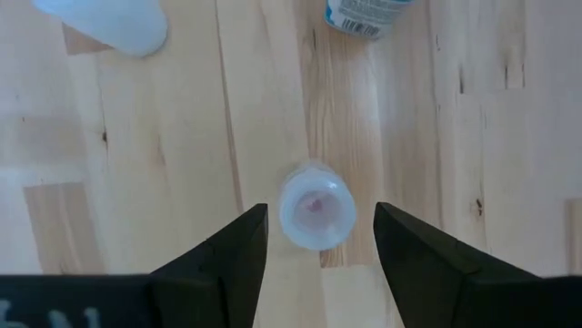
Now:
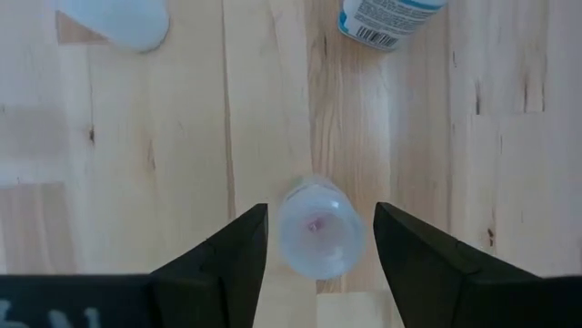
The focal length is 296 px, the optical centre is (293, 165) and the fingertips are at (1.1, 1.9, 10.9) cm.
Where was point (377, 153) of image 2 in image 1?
[369, 137]
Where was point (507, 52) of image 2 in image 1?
[487, 32]
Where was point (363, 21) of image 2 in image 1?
[346, 14]
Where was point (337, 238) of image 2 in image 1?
[335, 215]
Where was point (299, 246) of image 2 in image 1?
[299, 223]
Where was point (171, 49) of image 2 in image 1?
[170, 53]
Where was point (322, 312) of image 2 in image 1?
[327, 287]
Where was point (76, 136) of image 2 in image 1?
[91, 138]
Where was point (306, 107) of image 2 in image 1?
[300, 97]
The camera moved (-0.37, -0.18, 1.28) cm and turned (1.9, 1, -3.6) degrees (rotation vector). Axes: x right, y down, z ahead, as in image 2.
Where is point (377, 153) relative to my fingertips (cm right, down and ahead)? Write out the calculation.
Same point in image 1: (369, 137)
Lens distortion: small
Without the rotation = (369, 137) rotated by (-1.9, -1, 3.6) degrees = (365, 152)
Shift in x = 365 - 377 = -12 px
Pixels from centre = 365 - 293 = 72 px
Depth = (focal length × move right - pixels from centre × move ahead) / shift = (296 × (-0.37) - 72 × 1.28) / (-12) = (-109.52 - 92.16) / (-12) = -201.68 / (-12) = 16.8 cm
Right of the camera = (x - centre x) × depth / focal length = (377 - 293) × 16.8 / 296 = 4.8 cm
Down from the camera = (y - centre y) × depth / focal length = (153 - 165) × 16.8 / 296 = -0.7 cm
Offset = (right, down, depth) - fingertips = (4.8, -0.7, 16.8) - (1.1, 1.9, 10.9) = (3.7, -2.6, 5.9) cm
Between the fingers? no
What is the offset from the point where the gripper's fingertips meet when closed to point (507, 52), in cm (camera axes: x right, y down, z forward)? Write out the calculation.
Same point in image 1: (487, 32)
Lens distortion: small
Without the rotation = (487, 32) rotated by (-1.9, -1, 3.6) degrees = (485, 57)
Shift in x = 485 - 507 = -22 px
Pixels from centre = 485 - 293 = 192 px
Depth = (focal length × move right - pixels from centre × move ahead) / shift = (296 × (-0.37) - 192 × 1.28) / (-22) = (-109.52 - 245.76) / (-22) = -355.28 / (-22) = 16.1 cm
Right of the camera ≈ 11.8 cm
Down from the camera ≈ -6.3 cm
Offset = (right, down, depth) - fingertips = (11.8, -6.3, 16.1) - (1.1, 1.9, 10.9) = (10.7, -8.2, 5.2) cm
Between the fingers? no
